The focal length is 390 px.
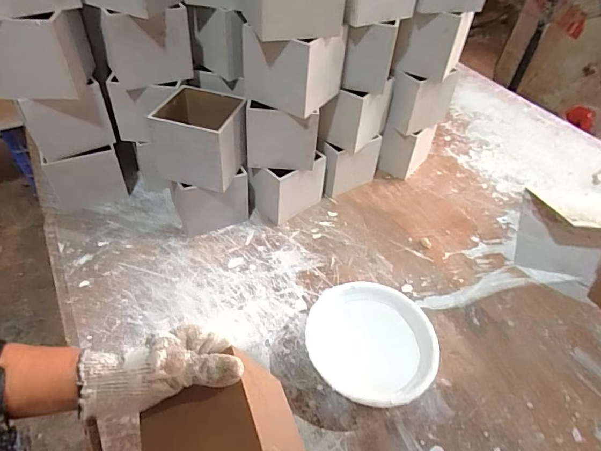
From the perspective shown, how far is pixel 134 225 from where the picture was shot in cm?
70.2

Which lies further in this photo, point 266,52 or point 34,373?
point 266,52

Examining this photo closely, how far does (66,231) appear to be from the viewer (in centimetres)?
67.7

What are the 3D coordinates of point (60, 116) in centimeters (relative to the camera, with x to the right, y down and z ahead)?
(-36.8, -16.8, 60.5)

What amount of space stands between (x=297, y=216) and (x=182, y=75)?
314mm

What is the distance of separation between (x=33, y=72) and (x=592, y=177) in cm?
108.5

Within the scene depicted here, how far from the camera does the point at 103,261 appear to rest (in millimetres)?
641

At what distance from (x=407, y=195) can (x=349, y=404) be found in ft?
1.46

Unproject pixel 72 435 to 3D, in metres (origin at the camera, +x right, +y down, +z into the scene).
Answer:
(-0.621, 0.571, 1.072)

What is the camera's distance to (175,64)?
638 mm

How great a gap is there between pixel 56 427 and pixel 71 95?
945mm

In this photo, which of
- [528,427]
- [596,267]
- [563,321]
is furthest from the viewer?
[596,267]

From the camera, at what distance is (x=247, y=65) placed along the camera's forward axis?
1.936ft

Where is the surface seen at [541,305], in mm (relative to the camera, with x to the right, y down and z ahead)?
(397, 132, 648)

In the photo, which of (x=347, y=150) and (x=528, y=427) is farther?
(x=347, y=150)

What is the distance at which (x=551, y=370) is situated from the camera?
1.871 ft

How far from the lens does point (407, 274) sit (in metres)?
0.67

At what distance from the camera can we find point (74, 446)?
1.05m

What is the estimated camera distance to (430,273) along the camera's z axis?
0.68 m

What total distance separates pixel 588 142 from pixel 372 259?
717mm

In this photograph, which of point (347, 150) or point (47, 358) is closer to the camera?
point (47, 358)

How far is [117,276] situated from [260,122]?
0.33 metres

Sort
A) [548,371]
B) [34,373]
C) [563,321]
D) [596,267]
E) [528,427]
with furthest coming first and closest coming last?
1. [596,267]
2. [563,321]
3. [548,371]
4. [528,427]
5. [34,373]
